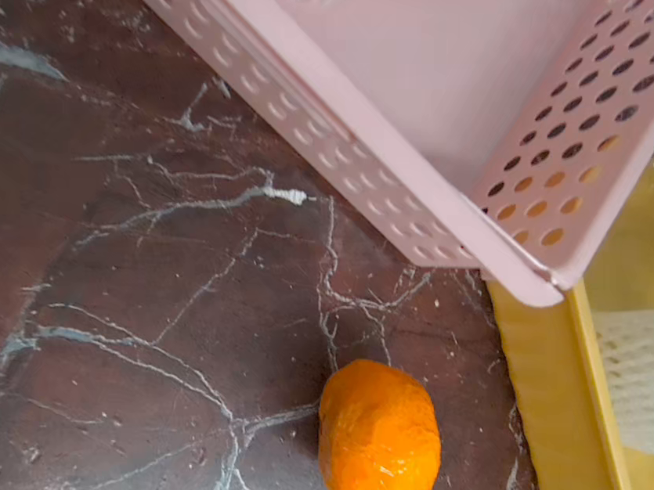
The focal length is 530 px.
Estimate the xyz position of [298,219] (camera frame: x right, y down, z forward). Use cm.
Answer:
(-1.5, -1.0, 25.4)

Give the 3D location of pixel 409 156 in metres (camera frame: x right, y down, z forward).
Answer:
(0.024, -0.026, 0.182)

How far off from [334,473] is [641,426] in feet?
0.54

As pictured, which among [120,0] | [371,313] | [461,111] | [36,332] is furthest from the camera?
[461,111]

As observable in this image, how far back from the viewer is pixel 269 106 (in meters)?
0.23

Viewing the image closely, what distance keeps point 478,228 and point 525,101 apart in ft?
0.47

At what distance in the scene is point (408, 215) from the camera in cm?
23.2

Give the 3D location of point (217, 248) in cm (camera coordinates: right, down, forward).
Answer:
(-5.1, 0.2, 23.5)

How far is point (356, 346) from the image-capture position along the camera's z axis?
26.5 cm

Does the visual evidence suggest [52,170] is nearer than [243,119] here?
Yes

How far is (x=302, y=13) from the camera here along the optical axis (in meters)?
0.26

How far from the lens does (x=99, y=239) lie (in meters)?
0.21

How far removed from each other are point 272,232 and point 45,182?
0.333ft

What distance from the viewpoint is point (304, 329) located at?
0.25 m

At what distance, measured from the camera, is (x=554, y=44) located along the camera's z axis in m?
0.32

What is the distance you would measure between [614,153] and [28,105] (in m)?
0.23

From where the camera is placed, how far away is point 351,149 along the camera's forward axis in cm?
21.3

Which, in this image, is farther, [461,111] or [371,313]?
[461,111]

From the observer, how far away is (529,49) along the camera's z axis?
31.6 centimetres

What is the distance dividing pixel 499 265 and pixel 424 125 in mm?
108

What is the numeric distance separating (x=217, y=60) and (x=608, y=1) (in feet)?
0.66

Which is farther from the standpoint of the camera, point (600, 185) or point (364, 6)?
point (364, 6)

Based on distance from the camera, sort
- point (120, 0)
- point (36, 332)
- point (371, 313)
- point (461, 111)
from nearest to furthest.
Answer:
point (36, 332) < point (120, 0) < point (371, 313) < point (461, 111)
